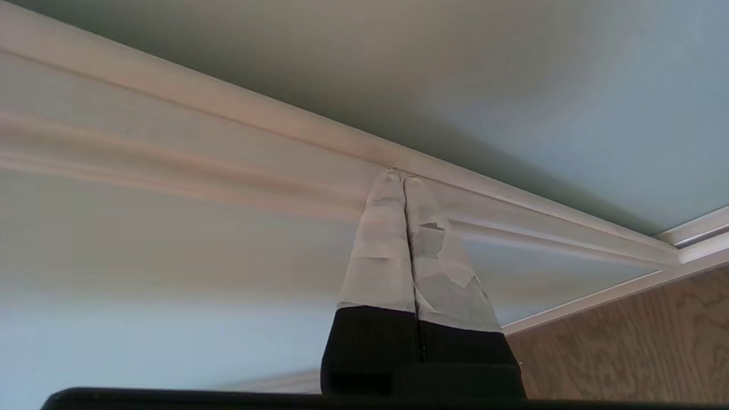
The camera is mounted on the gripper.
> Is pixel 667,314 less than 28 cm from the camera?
No.
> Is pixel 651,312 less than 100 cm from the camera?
Yes.
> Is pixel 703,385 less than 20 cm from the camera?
No.
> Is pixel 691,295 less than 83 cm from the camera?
Yes.
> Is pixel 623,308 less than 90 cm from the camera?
Yes.
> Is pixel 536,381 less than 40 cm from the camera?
No.
